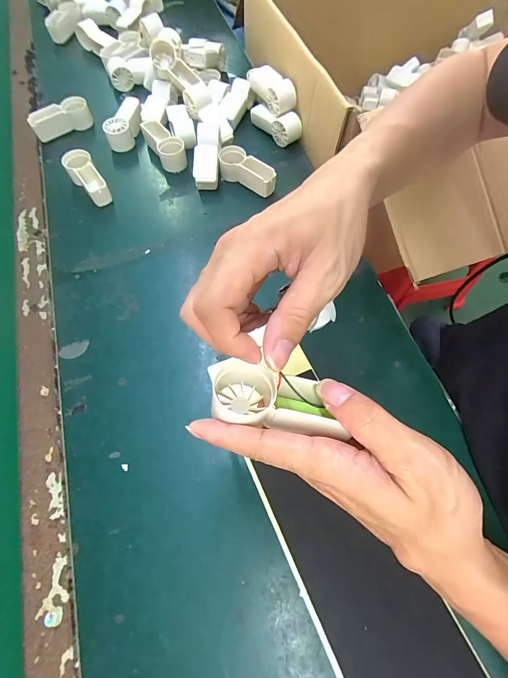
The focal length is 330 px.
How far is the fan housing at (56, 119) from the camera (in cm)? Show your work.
Opposite edges: (33, 131), (89, 109)
True size ≈ 9.7 cm
Apparent size = sqrt((89 - 33)^2 + (131 - 109)^2) = 60 px
Distance from the camera = focal length * true size / apparent size = 330 * 9.7 / 60 = 53.3 cm
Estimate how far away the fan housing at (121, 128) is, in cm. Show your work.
Opposite edges: (126, 96), (126, 152)
True size ≈ 8.7 cm
Apparent size = 152 - 96 = 56 px
Distance from the camera = focal length * true size / apparent size = 330 * 8.7 / 56 = 51.3 cm
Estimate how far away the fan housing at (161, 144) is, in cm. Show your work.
Opposite edges: (149, 120), (183, 171)
True size ≈ 9.3 cm
Apparent size = sqrt((183 - 149)^2 + (171 - 120)^2) = 61 px
Distance from the camera = focal length * true size / apparent size = 330 * 9.3 / 61 = 50.3 cm
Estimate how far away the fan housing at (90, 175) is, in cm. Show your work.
Opposite edges: (70, 150), (105, 206)
True size ≈ 9.5 cm
Apparent size = sqrt((105 - 70)^2 + (206 - 150)^2) = 66 px
Distance from the camera = focal length * true size / apparent size = 330 * 9.5 / 66 = 47.5 cm
